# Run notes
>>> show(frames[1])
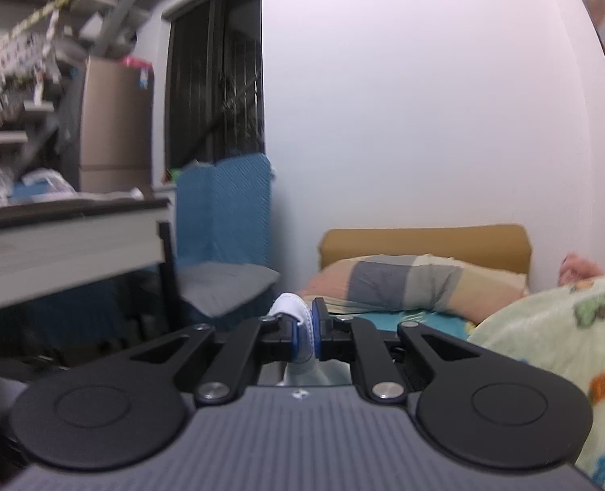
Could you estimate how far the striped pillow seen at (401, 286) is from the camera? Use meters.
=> 0.770
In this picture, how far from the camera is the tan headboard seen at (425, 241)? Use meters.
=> 1.030
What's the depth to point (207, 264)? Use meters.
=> 1.302
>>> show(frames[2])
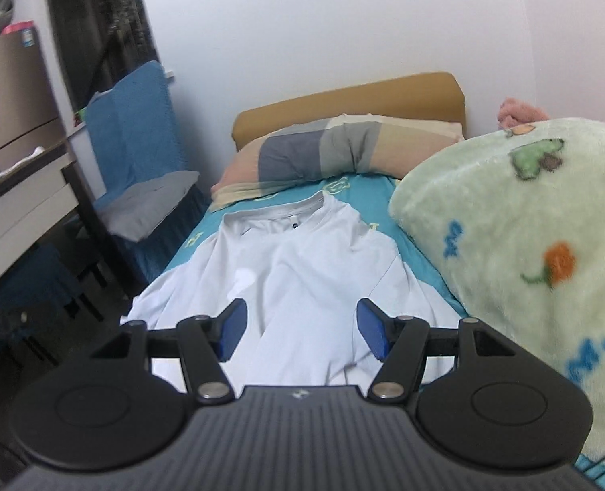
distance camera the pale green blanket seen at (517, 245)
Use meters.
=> 0.250
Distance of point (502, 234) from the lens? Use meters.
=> 0.272
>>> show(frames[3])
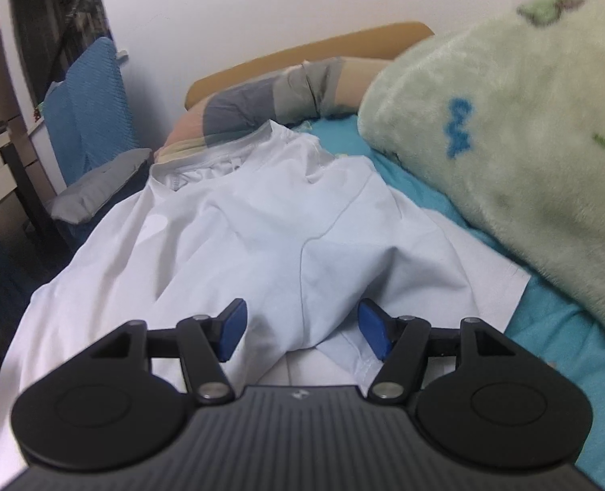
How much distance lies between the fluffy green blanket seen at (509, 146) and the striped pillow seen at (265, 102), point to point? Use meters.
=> 0.501
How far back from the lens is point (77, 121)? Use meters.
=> 0.896
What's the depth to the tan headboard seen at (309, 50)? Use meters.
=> 0.764
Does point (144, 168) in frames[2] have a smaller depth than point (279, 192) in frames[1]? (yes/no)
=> Yes.
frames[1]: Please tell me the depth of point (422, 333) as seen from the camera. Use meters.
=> 0.087
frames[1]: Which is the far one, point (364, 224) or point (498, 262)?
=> point (364, 224)
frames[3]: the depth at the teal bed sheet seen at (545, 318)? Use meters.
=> 0.141
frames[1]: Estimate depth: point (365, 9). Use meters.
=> 1.026
